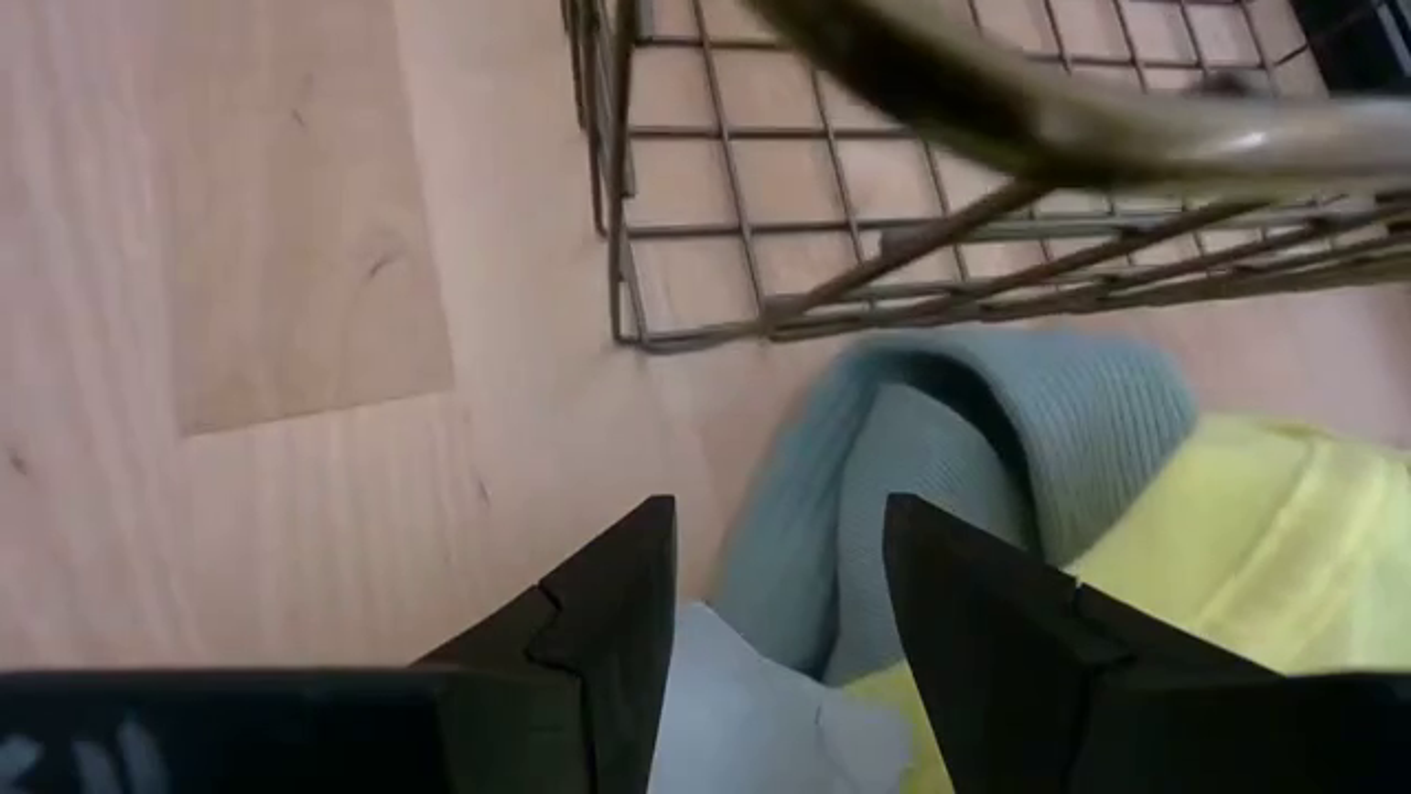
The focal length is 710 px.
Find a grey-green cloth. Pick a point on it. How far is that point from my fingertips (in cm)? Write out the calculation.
Where the fingertips would meet: at (777, 524), depth ~ 10.9 cm
Grey-green cloth: at (1021, 426), depth ~ 13.5 cm
Forward = object depth - fingertip depth = 13.5 - 10.9 = 2.6 cm
Right of the fingertips ~ 4.9 cm
Down from the fingertips ~ -1.4 cm
Total distance = sqrt(forward**2 + right**2 + down**2) = sqrt(2.6**2 + 4.9**2 + (-1.4)**2) = 5.7 cm
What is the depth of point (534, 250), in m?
0.152
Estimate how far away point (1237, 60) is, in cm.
24.0
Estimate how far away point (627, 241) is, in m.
0.159
